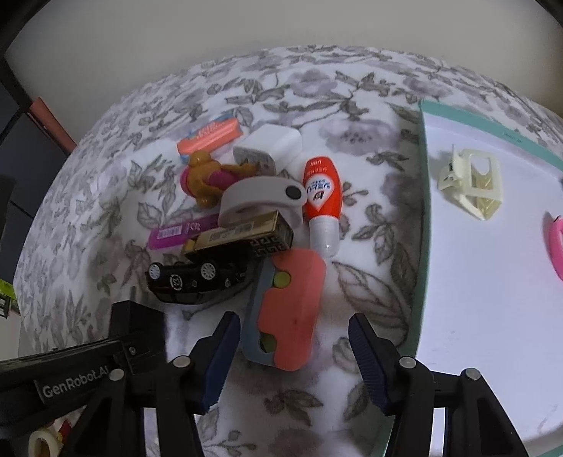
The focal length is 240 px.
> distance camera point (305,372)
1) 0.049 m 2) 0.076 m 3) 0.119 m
3) 0.119 m
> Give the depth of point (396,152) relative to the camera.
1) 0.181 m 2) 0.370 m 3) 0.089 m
1) 0.181 m
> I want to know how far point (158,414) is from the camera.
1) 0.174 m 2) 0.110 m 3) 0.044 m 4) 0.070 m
3) 0.044 m
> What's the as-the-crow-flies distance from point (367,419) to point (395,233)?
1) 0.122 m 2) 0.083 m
1) 0.122 m
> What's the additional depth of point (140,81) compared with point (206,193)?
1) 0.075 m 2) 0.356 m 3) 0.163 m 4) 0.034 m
2) 0.356 m
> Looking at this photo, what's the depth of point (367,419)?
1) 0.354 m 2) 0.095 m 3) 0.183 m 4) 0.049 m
2) 0.095 m
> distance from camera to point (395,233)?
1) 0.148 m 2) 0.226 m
1) 0.148 m
